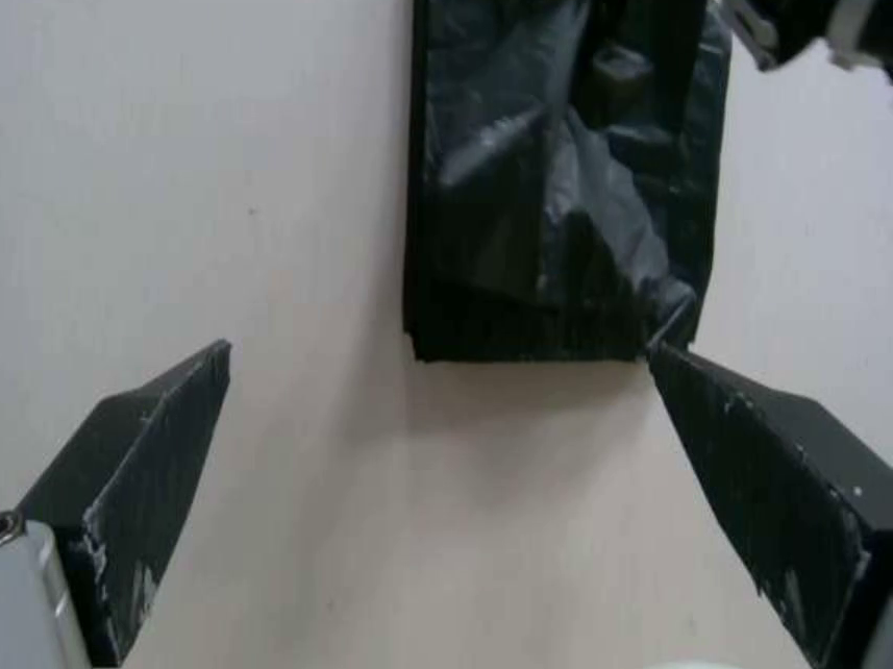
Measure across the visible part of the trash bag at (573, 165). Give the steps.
Real size ≈ 30.9 cm
Endpoints: (411, 159), (718, 171)
Size in pixels = √((718 - 411)² + (171 - 159)²) = 307 px
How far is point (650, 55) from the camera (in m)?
0.474
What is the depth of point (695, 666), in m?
0.643
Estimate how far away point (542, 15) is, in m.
0.456
